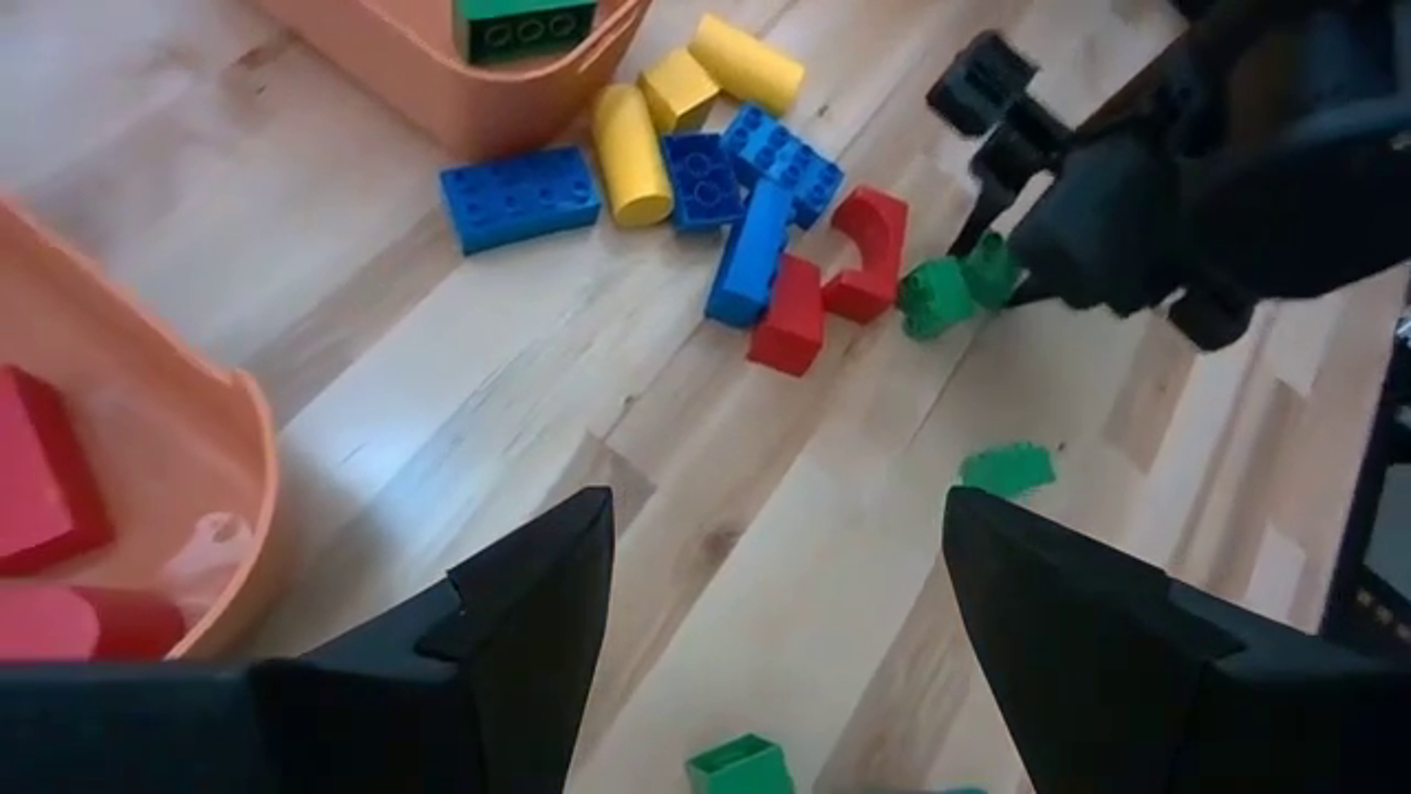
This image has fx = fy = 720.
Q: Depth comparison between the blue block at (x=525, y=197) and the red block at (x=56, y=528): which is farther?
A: the blue block
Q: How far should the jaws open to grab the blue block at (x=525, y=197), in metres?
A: approx. 0.036 metres
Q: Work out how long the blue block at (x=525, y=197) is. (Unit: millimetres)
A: approx. 64 millimetres
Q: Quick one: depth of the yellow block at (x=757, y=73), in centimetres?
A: approx. 36.9 centimetres
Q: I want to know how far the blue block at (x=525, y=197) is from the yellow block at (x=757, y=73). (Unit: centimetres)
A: approx. 14.3 centimetres
